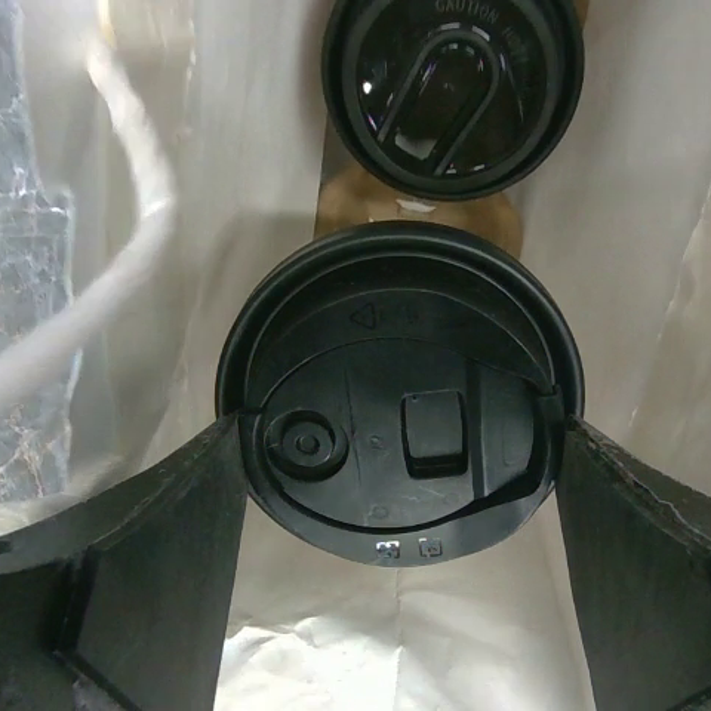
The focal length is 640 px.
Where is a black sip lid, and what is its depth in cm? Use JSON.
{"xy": [402, 374], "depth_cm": 13.9}
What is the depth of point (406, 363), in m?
0.138
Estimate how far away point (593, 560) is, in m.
0.116
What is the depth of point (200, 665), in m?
0.111
